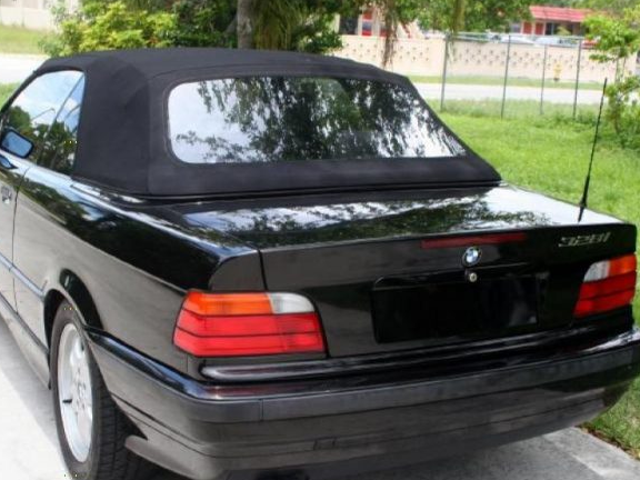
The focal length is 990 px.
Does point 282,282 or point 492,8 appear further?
point 492,8

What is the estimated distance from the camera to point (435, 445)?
10.4ft

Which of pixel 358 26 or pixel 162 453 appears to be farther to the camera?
pixel 358 26

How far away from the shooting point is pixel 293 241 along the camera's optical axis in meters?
3.04

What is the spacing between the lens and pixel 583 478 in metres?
4.01

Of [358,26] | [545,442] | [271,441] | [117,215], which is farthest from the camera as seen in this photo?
[358,26]

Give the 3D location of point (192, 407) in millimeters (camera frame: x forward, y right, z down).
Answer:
(2903, -376, 495)

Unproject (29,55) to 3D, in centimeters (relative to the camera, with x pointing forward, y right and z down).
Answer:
(3659, -1084, -691)

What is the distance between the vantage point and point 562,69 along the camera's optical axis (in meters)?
38.8

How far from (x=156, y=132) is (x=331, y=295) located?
1.16 meters

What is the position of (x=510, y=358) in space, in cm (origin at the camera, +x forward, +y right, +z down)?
(332, 64, 40)

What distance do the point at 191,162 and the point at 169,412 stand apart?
1.07 m

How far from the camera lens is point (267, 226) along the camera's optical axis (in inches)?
128

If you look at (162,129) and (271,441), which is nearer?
(271,441)

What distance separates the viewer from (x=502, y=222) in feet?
11.3

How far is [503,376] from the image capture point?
3.24 meters

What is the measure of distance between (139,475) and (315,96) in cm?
172

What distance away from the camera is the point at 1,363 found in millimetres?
5068

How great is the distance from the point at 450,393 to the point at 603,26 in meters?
13.0

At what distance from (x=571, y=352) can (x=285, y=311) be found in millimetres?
1122

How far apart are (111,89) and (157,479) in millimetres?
1599

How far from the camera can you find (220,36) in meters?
16.7

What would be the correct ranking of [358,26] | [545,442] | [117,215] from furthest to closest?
[358,26] → [545,442] → [117,215]
